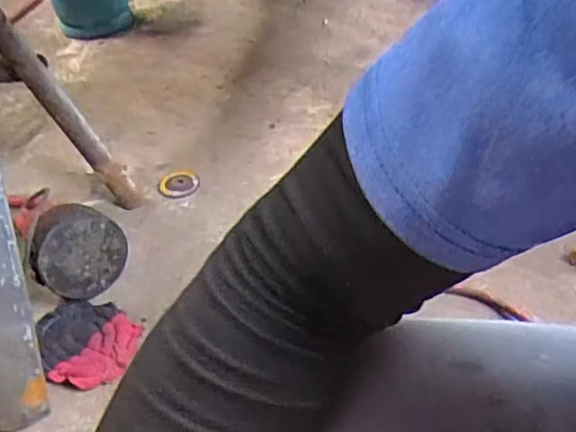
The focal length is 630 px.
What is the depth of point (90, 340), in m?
0.87
